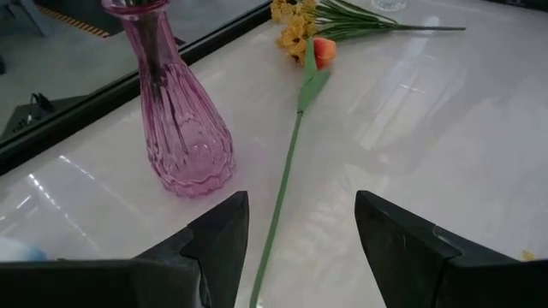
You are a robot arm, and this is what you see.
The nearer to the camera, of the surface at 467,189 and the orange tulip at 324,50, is the surface at 467,189.
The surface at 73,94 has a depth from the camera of 67in.
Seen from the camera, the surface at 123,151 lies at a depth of 11in.
